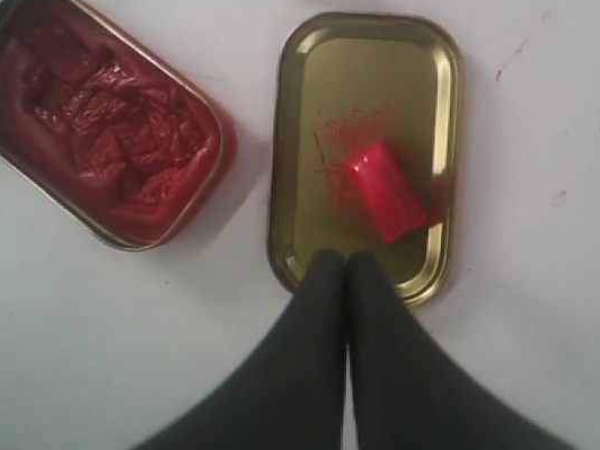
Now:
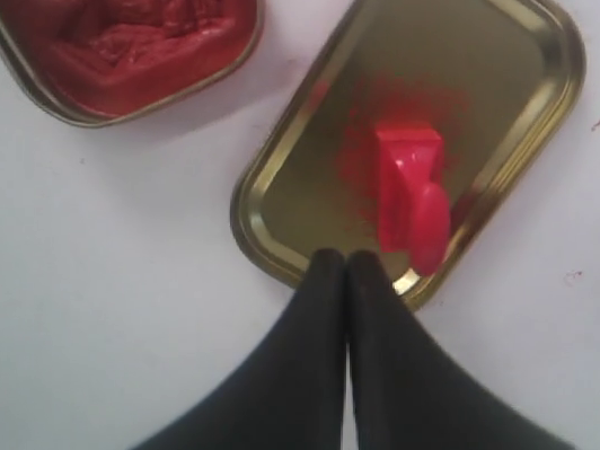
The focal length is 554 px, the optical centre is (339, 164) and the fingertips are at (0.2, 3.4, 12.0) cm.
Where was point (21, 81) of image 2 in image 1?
[104, 239]
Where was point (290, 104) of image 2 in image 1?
[273, 174]
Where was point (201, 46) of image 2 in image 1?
[199, 163]
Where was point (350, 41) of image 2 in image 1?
[292, 112]
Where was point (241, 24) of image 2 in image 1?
[216, 137]
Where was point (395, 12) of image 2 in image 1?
[311, 77]
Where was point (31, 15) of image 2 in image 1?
[94, 196]
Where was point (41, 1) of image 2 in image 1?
[97, 185]
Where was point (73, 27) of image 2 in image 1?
[123, 191]
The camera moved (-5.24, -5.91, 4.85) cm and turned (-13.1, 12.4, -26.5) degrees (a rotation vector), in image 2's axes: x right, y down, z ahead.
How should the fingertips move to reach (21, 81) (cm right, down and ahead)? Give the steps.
Same point in image 1: (104, 239)
Lens distortion: small
Without the rotation = (104, 239) rotated by (13.1, -12.4, 26.5) degrees = (-37, -43)
Parallax in y = -43 - 81 = -124 px
Pixels from centre = -43 - 164 = -207 px
Depth = (focal length * move down - pixels from centre * move ahead) / parallax = (554 * (-5.91) - (-207) * 4.85) / (-124) = (-3274.14 - (-1003.95)) / (-124) = -2270.19 / (-124) = 18.3 cm
Right of the camera ≈ -10.3 cm
Down from the camera ≈ -2.7 cm
Offset = (right, down, depth) - fingertips = (-10.3, -2.7, 18.3) - (0.2, 3.4, 12.0) = (-10.5, -6.1, 6.3) cm
Is that point where the fingertips would close? no
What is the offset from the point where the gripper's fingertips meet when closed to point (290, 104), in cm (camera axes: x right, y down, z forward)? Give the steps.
Same point in image 1: (273, 174)
Lens distortion: small
Without the rotation = (273, 174) rotated by (13.1, -12.4, 26.5) degrees = (179, -15)
Parallax in y = -15 - 104 = -119 px
Pixels from centre = -15 - 164 = -179 px
Depth = (focal length * move down - pixels from centre * move ahead) / parallax = (554 * (-5.91) - (-179) * 4.85) / (-119) = (-3274.14 - (-868.15)) / (-119) = -2405.99 / (-119) = 20.2 cm
Right of the camera = (x - centre x) * depth / focal length = (290 - 339) * 20.2 / 554 = -1.8 cm
Down from the camera = (y - centre y) * depth / focal length = (104 - 164) * 20.2 / 554 = -2.2 cm
Offset = (right, down, depth) - fingertips = (-1.8, -2.2, 20.2) - (0.2, 3.4, 12.0) = (-2.0, -5.6, 8.2) cm
Is that point where the fingertips would close? no
